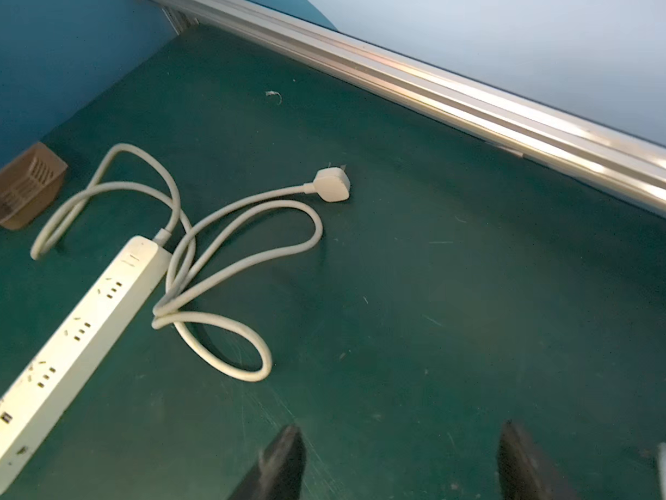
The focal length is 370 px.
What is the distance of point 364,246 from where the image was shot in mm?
383

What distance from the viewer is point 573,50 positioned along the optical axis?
0.280 m

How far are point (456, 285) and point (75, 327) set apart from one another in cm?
36.7

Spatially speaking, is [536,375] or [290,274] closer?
[536,375]

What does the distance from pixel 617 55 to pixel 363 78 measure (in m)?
0.242

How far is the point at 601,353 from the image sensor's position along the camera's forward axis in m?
0.274

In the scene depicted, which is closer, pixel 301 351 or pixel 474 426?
pixel 474 426

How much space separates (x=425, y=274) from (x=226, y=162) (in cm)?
29.4

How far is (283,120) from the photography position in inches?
20.11

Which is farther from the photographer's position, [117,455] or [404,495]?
[117,455]

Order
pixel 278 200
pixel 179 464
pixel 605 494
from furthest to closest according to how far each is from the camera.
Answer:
pixel 278 200 > pixel 179 464 > pixel 605 494

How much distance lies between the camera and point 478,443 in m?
0.273

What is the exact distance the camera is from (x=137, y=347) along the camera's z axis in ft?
1.308

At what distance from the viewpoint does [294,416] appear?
0.323 metres

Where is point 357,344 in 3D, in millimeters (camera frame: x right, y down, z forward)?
(25, 80, 338)

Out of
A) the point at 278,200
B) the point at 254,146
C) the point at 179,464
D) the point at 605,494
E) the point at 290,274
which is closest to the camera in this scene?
the point at 605,494

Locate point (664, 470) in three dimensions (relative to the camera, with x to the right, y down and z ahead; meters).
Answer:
(0.234, 0.147, 0.225)

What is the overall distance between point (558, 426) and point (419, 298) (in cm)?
14.9

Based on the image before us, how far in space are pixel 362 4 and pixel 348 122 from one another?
12.5 cm

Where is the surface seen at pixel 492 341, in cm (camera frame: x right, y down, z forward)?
(14.1, 7.5, 30.5)

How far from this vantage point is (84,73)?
0.639 m

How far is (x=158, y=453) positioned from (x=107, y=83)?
22.33 inches

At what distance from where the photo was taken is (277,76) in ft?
1.841
